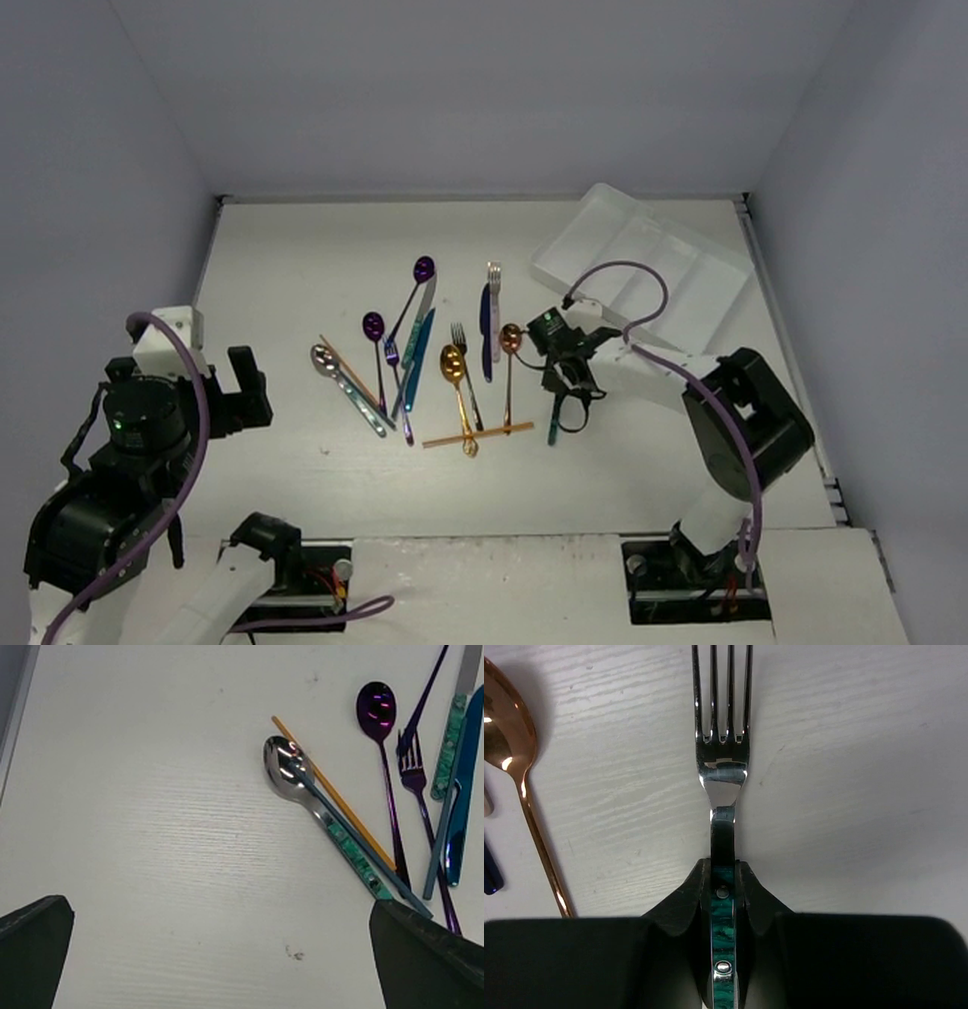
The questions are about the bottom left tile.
> What's the length of the vector from the silver spoon at column 283, row 764 to the spot at column 44, row 753? I need it in centimeters. No need to be exact. Spell it out.
twenty-three centimetres
> Find the distance between the spot at column 410, row 861 and the camera. I need it in centimeters. No need to be exact. Spell it out.
forty-six centimetres
> Now find how far the spot at column 187, row 828 is from the spot at column 410, row 861. I need it in centimeters. No need to be exact. Spell it out.
twenty centimetres
> Between the spot at column 25, row 972 and the spot at column 261, row 831, what's the distance? I need it in centimeters. No need to be exact. Spell it out.
thirty-six centimetres
> Find the depth of the silver spoon at column 283, row 764. I need it in centimeters. No need to be exact. Spell it out.
forty-six centimetres
> Distance of the spot at column 44, row 753 from the lens? I need it in centimeters. No need to be exact. Spell it out.
fifty centimetres
> From the viewpoint of this shot, is the spot at column 409, row 944 under 17 centimetres away? (Y/N)
Y
